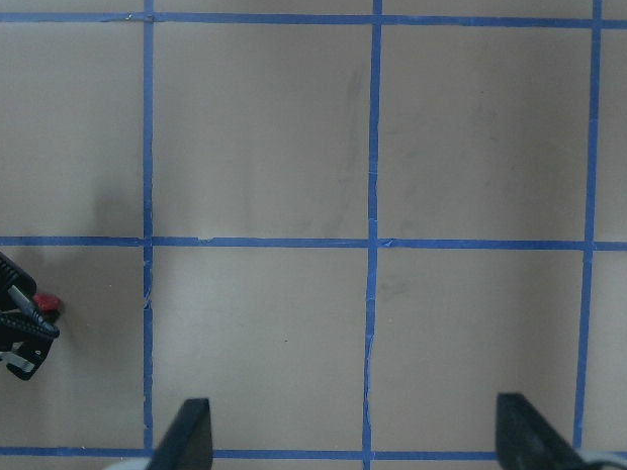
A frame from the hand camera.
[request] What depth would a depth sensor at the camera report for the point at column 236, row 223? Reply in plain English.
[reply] Roughly 19.9 inches.
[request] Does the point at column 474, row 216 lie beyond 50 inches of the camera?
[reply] No
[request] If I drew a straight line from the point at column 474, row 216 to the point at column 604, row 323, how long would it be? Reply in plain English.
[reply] 7.3 inches
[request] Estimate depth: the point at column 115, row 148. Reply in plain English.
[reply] Maybe 19.8 inches.
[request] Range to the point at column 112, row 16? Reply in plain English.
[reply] It's roughly 19.5 inches from the lens.
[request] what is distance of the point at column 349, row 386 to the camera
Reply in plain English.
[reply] Maybe 20.2 inches.
